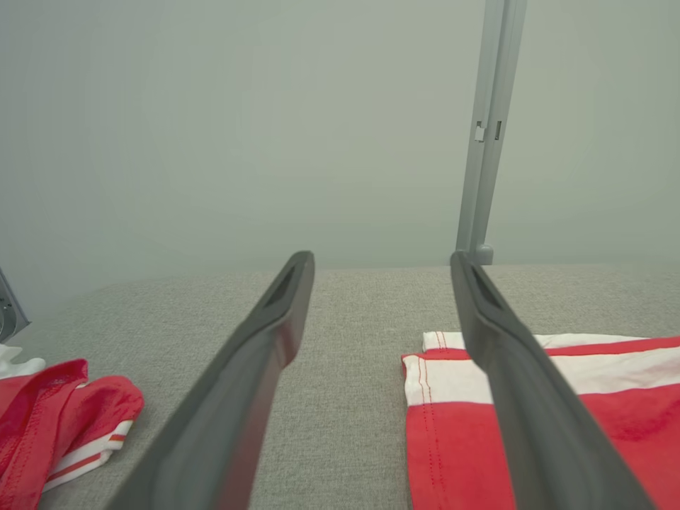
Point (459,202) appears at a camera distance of 660 mm.
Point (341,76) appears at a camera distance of 565 mm.
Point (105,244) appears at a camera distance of 719 mm.
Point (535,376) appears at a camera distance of 65 mm.
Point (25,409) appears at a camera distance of 209 mm.
